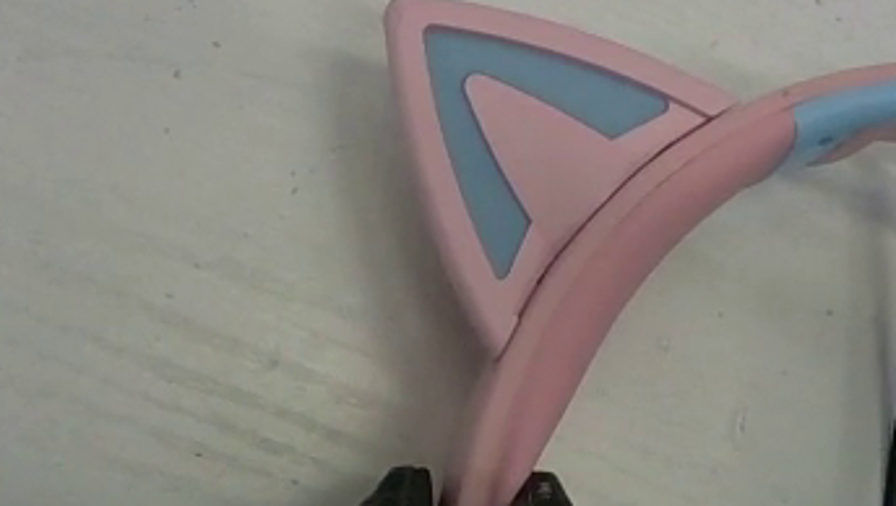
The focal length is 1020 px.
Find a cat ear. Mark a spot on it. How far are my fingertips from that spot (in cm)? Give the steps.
Where the fingertips would meet: pixel (470, 493), depth ≈ 14.9 cm
Cat ear: pixel (535, 118), depth ≈ 14.2 cm
Forward = object depth − fingertip depth = 14.2 − 14.9 = -0.7 cm
Right of the fingertips ≈ 0.9 cm
Down from the fingertips ≈ -5.3 cm
Distance = √(forward² + right² + down²) = √((-0.7)² + 0.9² + (-5.3)²) = 5.4 cm
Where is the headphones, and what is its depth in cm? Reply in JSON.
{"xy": [569, 157], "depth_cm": 14.2}
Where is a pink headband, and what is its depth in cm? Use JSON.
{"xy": [602, 196], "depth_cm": 14.2}
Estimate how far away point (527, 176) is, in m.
0.140
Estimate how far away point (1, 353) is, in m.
0.133
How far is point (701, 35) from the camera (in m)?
0.189
